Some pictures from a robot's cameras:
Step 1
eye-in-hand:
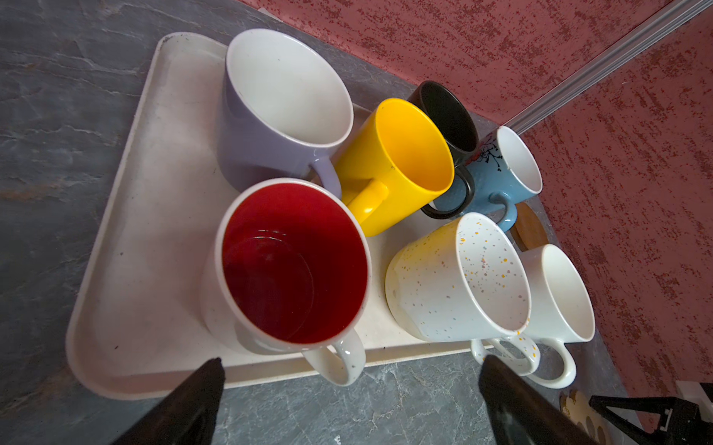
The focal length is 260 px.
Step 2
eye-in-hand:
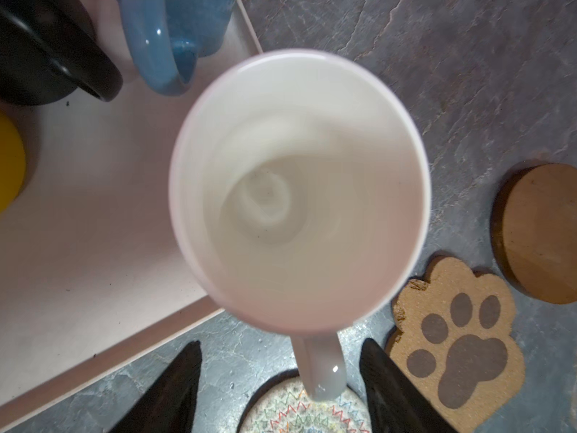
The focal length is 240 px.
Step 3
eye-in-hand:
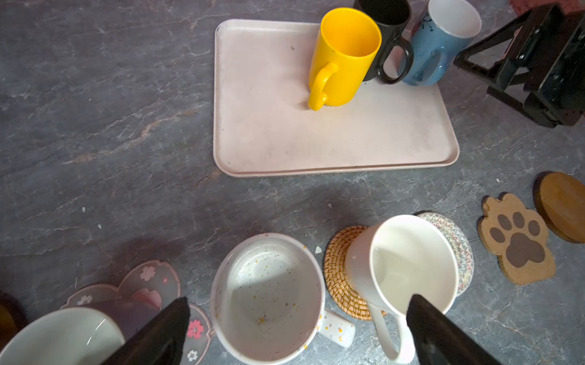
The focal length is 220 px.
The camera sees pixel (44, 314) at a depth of 23.8 centimetres.
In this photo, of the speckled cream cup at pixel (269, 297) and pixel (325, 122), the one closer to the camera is the speckled cream cup at pixel (269, 297).
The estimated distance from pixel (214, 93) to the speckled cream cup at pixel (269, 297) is 28.4 centimetres.
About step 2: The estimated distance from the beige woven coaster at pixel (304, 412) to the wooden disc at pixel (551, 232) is 23.8 centimetres.
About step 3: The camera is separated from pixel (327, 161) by 32.8 centimetres.
